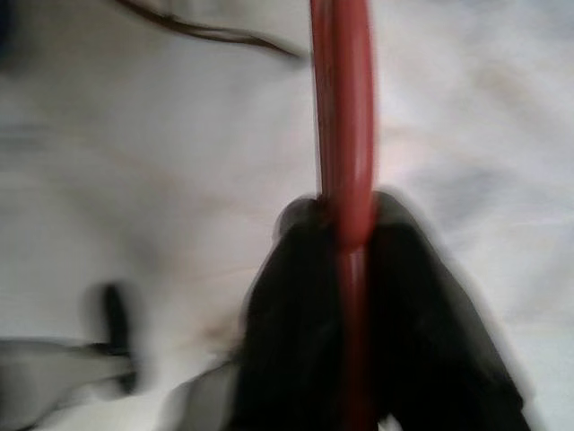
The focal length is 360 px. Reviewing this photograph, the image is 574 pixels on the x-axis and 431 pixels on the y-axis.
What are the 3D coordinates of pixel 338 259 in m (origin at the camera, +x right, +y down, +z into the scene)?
(0.010, 0.009, 0.070)

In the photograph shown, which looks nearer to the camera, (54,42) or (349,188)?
(349,188)

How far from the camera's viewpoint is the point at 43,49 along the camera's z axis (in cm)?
74.8

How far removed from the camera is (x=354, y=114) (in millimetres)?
67

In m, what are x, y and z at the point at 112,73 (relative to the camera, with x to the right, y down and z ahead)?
(-0.361, -0.282, 0.738)

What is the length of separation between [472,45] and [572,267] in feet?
1.496

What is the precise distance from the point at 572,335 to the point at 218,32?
0.809 meters

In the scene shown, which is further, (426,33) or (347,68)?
(426,33)

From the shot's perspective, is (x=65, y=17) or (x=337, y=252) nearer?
(x=337, y=252)

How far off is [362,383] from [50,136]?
84.3 cm

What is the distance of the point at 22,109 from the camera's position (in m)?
0.734

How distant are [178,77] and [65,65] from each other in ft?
0.798

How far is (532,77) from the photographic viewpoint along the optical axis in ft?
2.278

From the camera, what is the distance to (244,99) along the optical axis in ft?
2.271

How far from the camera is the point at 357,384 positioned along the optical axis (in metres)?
0.065

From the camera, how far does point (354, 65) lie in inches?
2.61

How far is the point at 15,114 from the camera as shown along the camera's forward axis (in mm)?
733

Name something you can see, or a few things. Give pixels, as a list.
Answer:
- red hanger (341, 117)
